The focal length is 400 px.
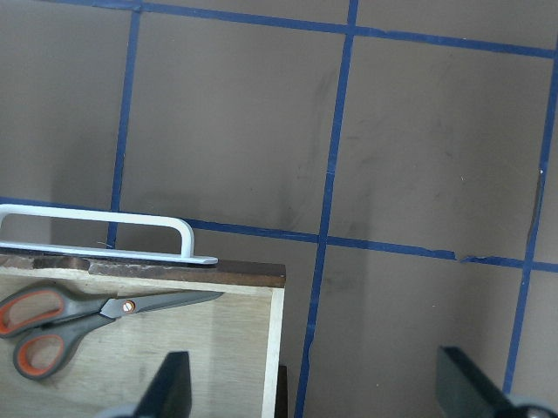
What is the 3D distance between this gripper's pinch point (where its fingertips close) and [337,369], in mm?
348

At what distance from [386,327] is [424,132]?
0.231 m

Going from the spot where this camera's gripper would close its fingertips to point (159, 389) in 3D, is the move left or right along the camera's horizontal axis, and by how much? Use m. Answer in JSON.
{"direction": "left", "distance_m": 0.047}

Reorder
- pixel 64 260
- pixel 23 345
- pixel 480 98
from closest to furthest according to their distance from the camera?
pixel 64 260 < pixel 23 345 < pixel 480 98

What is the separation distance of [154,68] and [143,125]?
0.067m

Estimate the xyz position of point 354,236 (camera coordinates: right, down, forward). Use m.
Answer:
(0.082, 0.035, 0.468)

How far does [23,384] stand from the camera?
35.4 centimetres

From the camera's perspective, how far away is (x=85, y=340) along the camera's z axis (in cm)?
35.4

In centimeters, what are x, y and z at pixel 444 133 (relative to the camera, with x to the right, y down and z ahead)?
(18.3, -8.4, 46.0)

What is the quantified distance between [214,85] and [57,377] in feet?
1.088

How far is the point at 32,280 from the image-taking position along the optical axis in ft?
1.166

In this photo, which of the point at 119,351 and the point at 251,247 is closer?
the point at 119,351

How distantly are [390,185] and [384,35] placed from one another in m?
0.170

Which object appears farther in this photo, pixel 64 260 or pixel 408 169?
pixel 408 169

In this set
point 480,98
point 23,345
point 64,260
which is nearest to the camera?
point 64,260

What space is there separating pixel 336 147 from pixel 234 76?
14.2 centimetres

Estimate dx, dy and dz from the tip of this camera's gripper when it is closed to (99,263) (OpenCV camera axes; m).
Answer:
(-0.144, -0.019, 0.131)

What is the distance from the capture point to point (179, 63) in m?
0.461

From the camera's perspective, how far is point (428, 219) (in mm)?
466

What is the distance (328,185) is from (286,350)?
0.202 metres

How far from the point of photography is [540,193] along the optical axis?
1.515ft

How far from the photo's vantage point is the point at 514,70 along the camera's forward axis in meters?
0.454

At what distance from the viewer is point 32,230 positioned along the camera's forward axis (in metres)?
0.475

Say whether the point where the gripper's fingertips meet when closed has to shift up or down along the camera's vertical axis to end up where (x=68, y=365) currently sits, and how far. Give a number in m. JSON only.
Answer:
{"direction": "down", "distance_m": 0.080}

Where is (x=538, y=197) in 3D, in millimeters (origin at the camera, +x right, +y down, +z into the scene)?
(293, -11, 462)

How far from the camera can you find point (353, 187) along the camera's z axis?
46.5 cm
